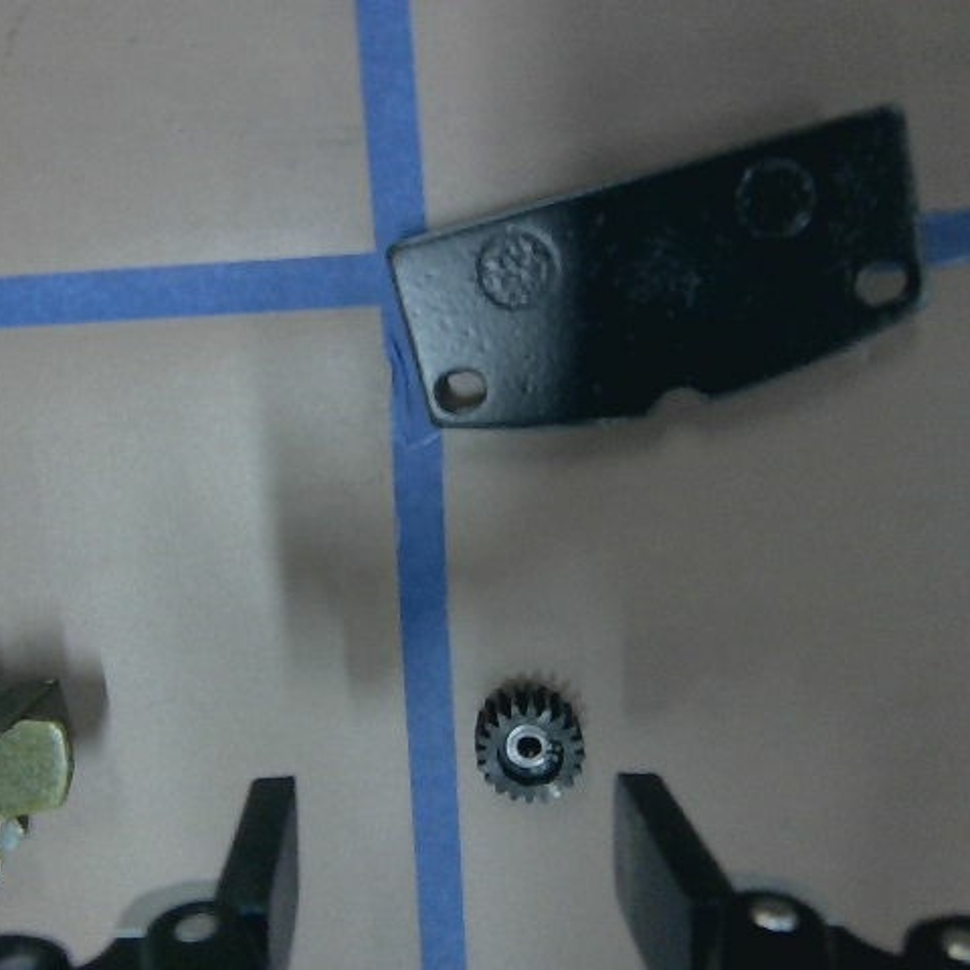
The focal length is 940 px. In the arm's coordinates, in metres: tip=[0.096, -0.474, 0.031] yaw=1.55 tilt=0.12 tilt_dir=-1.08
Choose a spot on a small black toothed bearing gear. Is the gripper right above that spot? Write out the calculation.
Small black toothed bearing gear: at (530, 748)
Going straight down, the gripper lands at: (460, 731)
Error right in the picture ≈ 0.014 m
Error up in the picture ≈ 0.000 m
Picture right, in the arm's axes = (cos(yaw), sin(yaw)) = (cos(1.55), sin(1.55)) = (0.021, 1.000)
Picture up, in the arm's axes = (-sin(yaw), cos(yaw)) = (-1.000, 0.021)
Move = error right · picture right + error up · picture up = 0.014 · (0.021, 1.000) + 0.000 · (-1.000, 0.021) = (0.000, 0.014) m
Goal = tip + move = (0.096, -0.474) + (0.000, 0.014) = (0.096, -0.460) m
Length of the move = √(0.000² + 0.014²) = 0.014 m
Lined up (within 0.02 m)? 0.014 < 0.02, so yes
